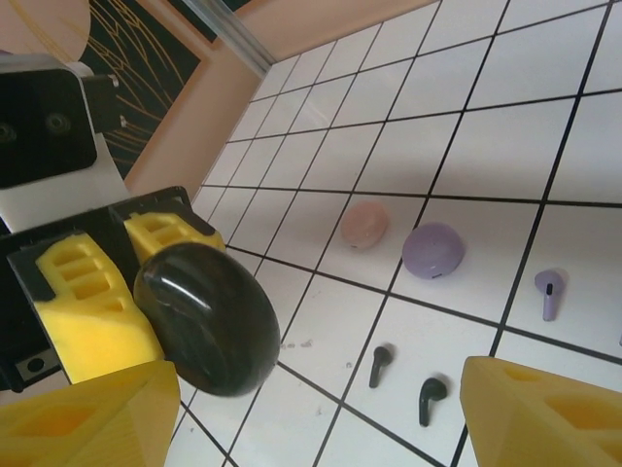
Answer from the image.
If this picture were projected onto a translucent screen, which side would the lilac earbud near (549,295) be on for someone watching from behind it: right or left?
Left.
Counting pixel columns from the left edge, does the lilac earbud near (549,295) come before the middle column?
No.
